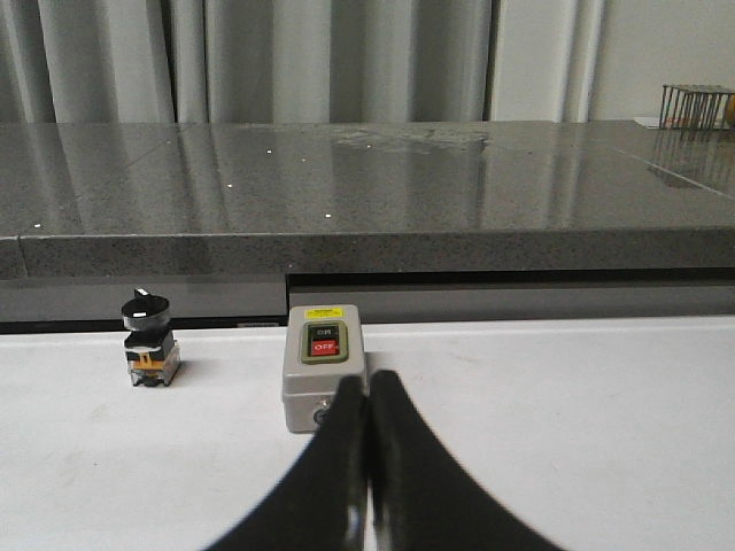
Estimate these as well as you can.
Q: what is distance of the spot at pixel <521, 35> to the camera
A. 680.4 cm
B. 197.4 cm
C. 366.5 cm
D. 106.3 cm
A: D.
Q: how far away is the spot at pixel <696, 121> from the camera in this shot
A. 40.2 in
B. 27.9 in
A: A.
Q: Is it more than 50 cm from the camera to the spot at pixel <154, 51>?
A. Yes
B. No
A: A.
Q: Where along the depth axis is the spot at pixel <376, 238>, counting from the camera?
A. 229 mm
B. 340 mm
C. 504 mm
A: C.
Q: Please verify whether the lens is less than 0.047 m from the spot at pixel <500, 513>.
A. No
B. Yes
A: A.
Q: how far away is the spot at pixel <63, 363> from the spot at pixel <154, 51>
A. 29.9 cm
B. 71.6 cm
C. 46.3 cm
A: B.
